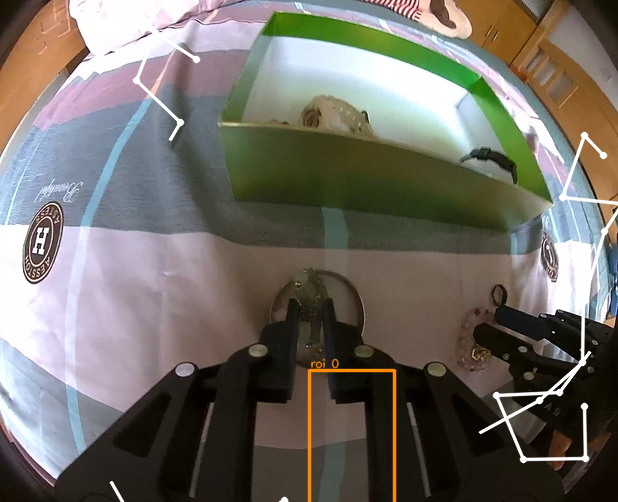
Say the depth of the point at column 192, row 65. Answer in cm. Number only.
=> 20.6
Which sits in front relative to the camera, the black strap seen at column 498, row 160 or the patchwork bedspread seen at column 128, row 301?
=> patchwork bedspread
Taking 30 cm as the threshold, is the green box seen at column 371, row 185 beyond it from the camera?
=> No
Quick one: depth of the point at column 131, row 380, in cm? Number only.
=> 10.3
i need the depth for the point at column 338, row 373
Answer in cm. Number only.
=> 7.1
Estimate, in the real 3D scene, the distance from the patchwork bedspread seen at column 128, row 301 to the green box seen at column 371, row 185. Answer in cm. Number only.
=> 17.3
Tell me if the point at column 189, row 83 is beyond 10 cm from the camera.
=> Yes
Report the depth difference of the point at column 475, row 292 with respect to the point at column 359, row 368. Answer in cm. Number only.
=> 9.2
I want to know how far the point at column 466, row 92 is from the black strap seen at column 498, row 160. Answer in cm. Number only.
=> 17.9
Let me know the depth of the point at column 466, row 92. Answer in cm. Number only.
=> 22.5
